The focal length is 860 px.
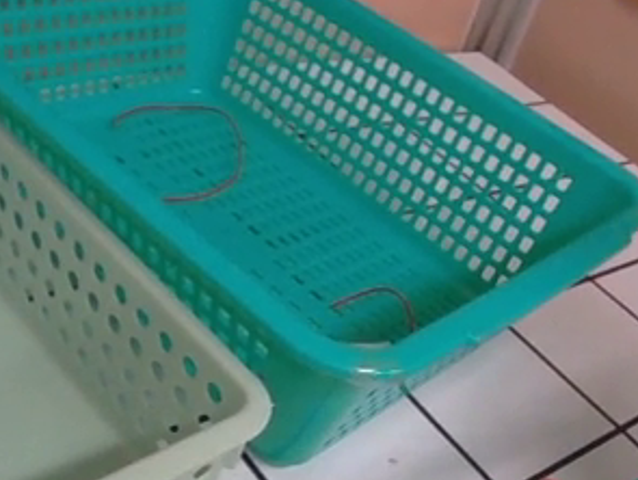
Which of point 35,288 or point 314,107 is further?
point 314,107

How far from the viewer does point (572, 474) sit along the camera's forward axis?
0.41 meters

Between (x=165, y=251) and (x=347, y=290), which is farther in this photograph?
(x=347, y=290)

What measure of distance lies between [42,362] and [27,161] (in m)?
0.09

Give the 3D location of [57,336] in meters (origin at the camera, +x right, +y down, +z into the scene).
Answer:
(-0.114, 0.042, 0.371)

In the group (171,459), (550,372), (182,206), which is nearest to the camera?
(171,459)

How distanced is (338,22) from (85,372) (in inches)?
11.33

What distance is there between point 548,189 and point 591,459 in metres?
0.15

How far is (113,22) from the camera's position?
0.55 m

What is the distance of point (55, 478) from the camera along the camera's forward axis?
0.33m

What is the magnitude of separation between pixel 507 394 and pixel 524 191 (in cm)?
11.6

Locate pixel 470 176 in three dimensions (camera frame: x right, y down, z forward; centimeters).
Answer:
(8.8, -3.6, 50.5)

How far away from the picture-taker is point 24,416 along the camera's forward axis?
352 millimetres

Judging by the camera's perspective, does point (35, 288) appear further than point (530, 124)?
No

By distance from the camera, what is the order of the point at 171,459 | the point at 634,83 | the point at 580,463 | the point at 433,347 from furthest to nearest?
the point at 634,83
the point at 580,463
the point at 433,347
the point at 171,459

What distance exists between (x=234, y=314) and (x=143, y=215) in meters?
0.05

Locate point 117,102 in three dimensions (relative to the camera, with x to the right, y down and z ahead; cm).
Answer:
(-13.1, -8.8, 57.2)

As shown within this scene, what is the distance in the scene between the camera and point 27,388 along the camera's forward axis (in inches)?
14.30

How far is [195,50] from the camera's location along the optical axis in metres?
0.61

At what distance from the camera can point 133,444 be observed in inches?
13.71

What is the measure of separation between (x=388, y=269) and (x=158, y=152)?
0.530 ft

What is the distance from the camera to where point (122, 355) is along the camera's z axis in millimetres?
337

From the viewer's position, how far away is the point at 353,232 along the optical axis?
0.53 m
